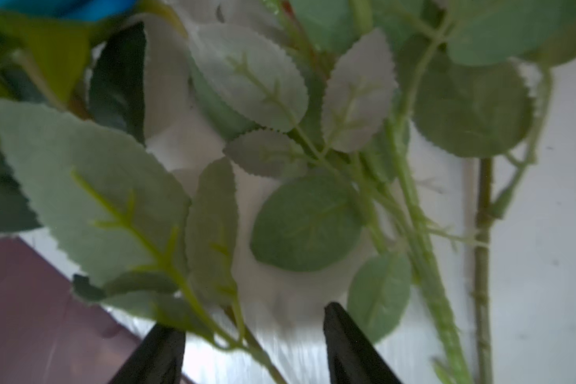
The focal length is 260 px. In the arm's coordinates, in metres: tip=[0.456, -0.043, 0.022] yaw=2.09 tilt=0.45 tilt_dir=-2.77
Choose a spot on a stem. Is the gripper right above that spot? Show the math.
Stem: at (483, 219)
Where the gripper would land: (249, 310)
Gap right in the picture ≈ 0.090 m
Gap up in the picture ≈ 0.031 m
Picture right, in the arm's axes = (cos(yaw), sin(yaw)) = (cos(2.09), sin(2.09)) = (-0.496, 0.868)
Picture up, in the arm's axes = (-sin(yaw), cos(yaw)) = (-0.868, -0.496)
Move = gap right * picture right + gap up * picture up = 0.090 * (-0.496, 0.868) + 0.031 * (-0.868, -0.496) = (-0.072, 0.063) m
Target = tip + move = (0.456, -0.043) + (-0.072, 0.063) = (0.384, 0.020) m
Length of the move = sqrt((-0.072)^2 + 0.063^2) = 0.096 m
Lined up (within 0.02 m)? 0.096 >= 0.02, so no
